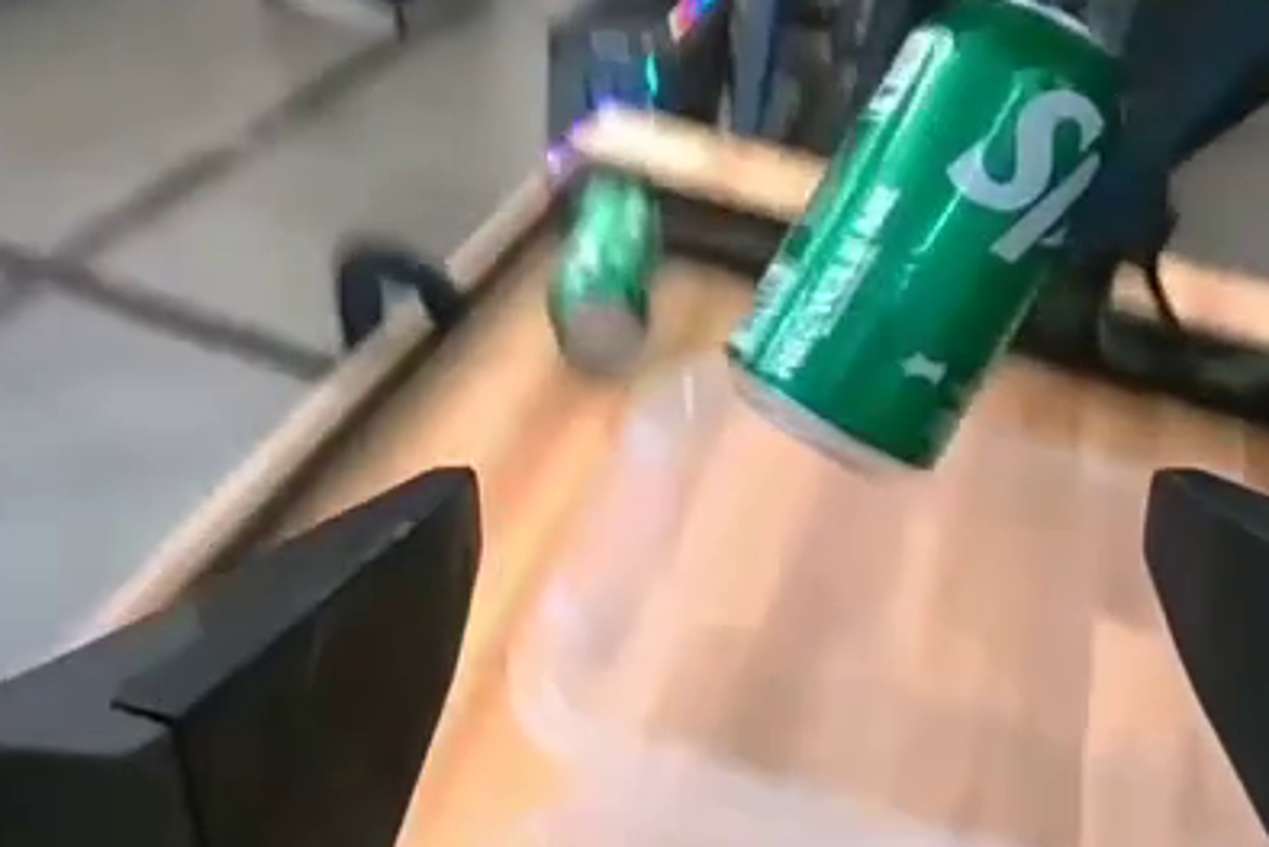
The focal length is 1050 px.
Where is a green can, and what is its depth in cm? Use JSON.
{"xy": [903, 278], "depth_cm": 25.0}
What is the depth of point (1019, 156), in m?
0.243
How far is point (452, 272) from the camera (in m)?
0.670
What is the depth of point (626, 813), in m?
0.440
